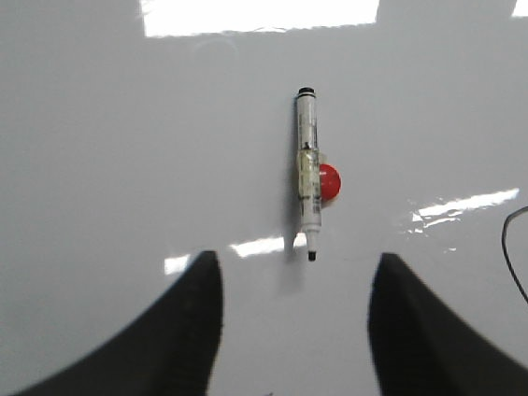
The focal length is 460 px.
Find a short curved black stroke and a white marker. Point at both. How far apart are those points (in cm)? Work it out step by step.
Short curved black stroke: pixel (518, 213), depth ≈ 41.0 cm
White marker: pixel (308, 157), depth ≈ 32.5 cm
Difference across the image ≈ 19.3 cm
Depth difference = 41.0 - 32.5 = 8.5 cm
Distance = sqrt(difference across the image^2 + depth difference^2) = sqrt(19.3^2 + 8.5^2) = 21.1 cm
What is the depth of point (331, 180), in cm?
34.3
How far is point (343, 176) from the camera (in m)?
0.361
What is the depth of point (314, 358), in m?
0.326
